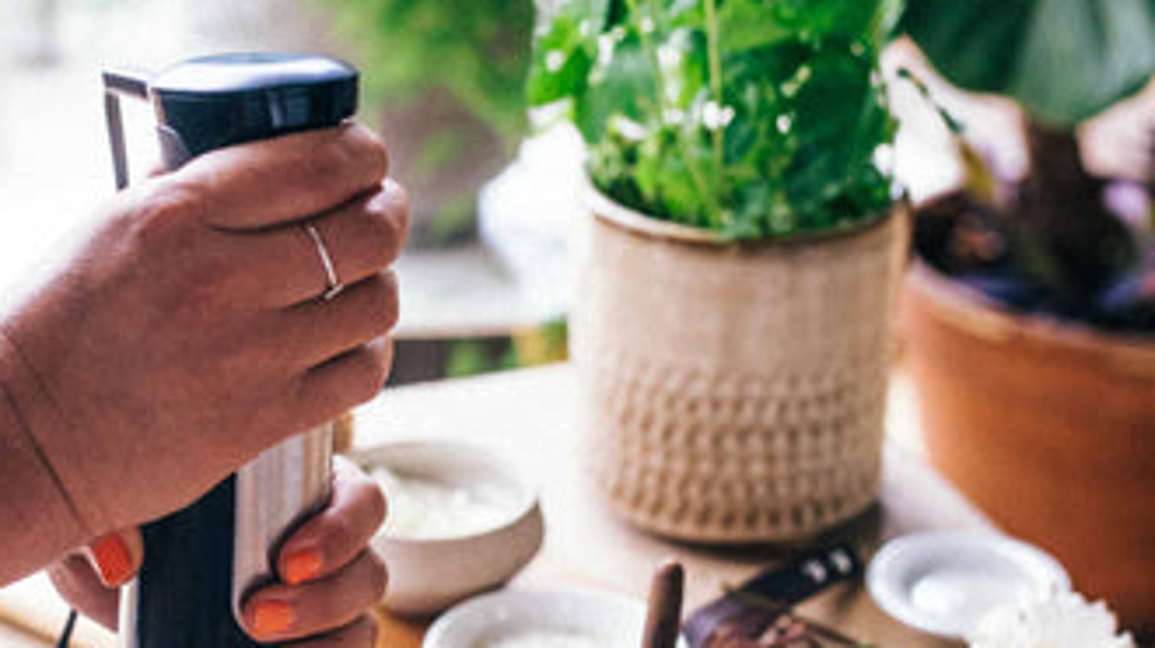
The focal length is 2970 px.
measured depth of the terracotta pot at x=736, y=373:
118 centimeters
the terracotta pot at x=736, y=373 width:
16 centimeters
